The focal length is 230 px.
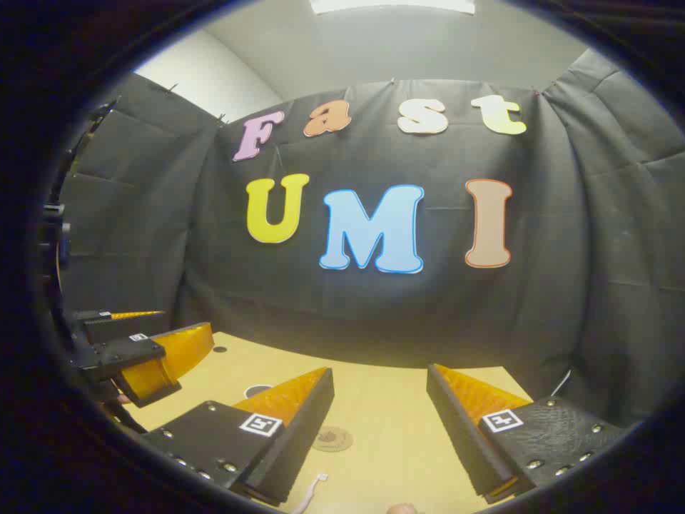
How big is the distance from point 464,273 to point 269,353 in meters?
0.707

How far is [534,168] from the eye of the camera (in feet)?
1.703

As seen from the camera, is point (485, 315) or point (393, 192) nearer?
point (485, 315)

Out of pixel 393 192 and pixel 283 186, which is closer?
pixel 393 192

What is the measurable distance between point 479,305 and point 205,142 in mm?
1564

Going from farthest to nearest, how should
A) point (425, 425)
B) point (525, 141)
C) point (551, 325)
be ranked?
1. point (525, 141)
2. point (551, 325)
3. point (425, 425)

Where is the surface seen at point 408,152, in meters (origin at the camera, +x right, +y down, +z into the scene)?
(0.212, -0.412, 0.691)

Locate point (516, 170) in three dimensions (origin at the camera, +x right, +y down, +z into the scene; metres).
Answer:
(0.560, -0.342, 0.549)

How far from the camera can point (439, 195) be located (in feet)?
2.093

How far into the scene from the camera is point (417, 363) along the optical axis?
0.644m

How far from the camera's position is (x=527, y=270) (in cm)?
51.9

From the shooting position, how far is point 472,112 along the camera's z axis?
2.002 ft

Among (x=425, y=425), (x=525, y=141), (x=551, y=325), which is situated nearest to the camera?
(x=425, y=425)

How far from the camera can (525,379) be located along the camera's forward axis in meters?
0.468

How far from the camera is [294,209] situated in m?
0.834

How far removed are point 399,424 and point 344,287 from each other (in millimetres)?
500

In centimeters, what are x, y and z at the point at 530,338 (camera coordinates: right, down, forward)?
(56.9, 28.7, 48.8)

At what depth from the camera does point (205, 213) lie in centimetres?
98.1

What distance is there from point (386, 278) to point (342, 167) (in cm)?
47.5

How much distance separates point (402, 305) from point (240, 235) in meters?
0.714

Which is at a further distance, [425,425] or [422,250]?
[422,250]

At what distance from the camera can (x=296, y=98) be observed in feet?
2.959

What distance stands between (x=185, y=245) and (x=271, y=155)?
0.682m
